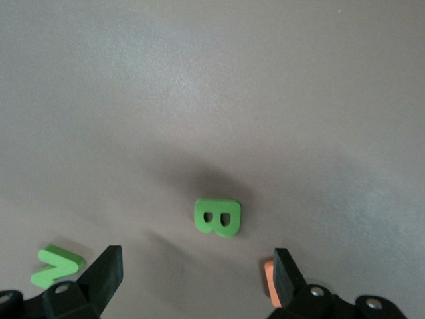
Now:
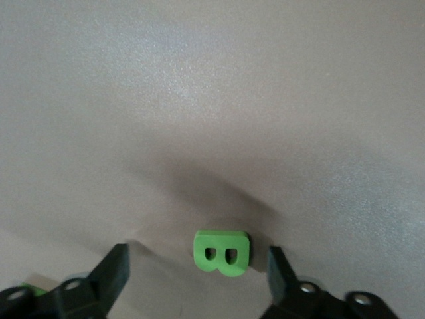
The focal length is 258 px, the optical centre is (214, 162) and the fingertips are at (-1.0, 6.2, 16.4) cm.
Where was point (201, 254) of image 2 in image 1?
[201, 217]
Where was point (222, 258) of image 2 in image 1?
[217, 221]
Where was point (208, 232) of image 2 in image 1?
[207, 200]
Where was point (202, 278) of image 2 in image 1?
[201, 238]
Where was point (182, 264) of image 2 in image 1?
[184, 227]
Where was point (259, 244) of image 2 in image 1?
[250, 211]
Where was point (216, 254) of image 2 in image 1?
[212, 218]
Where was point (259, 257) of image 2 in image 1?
[249, 221]
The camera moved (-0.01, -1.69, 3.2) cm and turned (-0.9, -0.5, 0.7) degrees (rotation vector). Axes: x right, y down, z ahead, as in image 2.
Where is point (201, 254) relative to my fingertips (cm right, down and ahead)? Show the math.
Match in image 1: (201, 217)
Lens distortion: small
Without the rotation = (201, 217) rotated by (0.9, 0.5, -0.7) degrees = (204, 213)
Disparity in y = 213 - 254 = -41 px
Pixels from centre = 213 - 162 = 51 px
Depth = (focal length × move down - pixels from centre × move ahead) / disparity = (258 × (-1.69) - 51 × 3.2) / (-41) = (-436.02 - 163.2) / (-41) = -599.22 / (-41) = 14.6 cm
Right of the camera = (x - centre x) × depth / focal length = (201 - 214) × 14.6 / 258 = -0.7 cm
Down from the camera = (y - centre y) × depth / focal length = (254 - 162) × 14.6 / 258 = 5.2 cm
Offset = (right, down, depth) - fingertips = (-0.7, 5.2, 14.6) - (-1.0, 6.2, 16.4) = (0.3, -1.0, -1.8) cm
Between the fingers? maybe
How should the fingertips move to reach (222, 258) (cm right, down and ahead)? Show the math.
Match in image 1: (217, 221)
Lens distortion: small
Without the rotation = (217, 221) rotated by (0.9, 0.5, -0.7) degrees = (220, 217)
Disparity in y = 217 - 258 = -41 px
Pixels from centre = 217 - 162 = 55 px
Depth = (focal length × move down - pixels from centre × move ahead) / disparity = (258 × (-1.69) - 55 × 3.2) / (-41) = (-436.02 - 176) / (-41) = -612.02 / (-41) = 14.9 cm
Right of the camera = (x - centre x) × depth / focal length = (222 - 214) × 14.9 / 258 = 0.5 cm
Down from the camera = (y - centre y) × depth / focal length = (258 - 162) × 14.9 / 258 = 5.5 cm
Offset = (right, down, depth) - fingertips = (0.5, 5.5, 14.9) - (-1.0, 6.2, 16.4) = (1.5, -0.7, -1.5) cm
Between the fingers? yes
